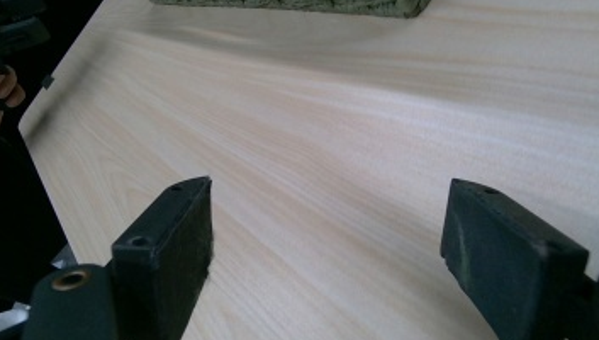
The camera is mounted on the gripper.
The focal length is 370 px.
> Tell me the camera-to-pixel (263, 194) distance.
205 mm
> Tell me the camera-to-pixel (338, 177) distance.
181 mm
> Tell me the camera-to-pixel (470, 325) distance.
124 mm
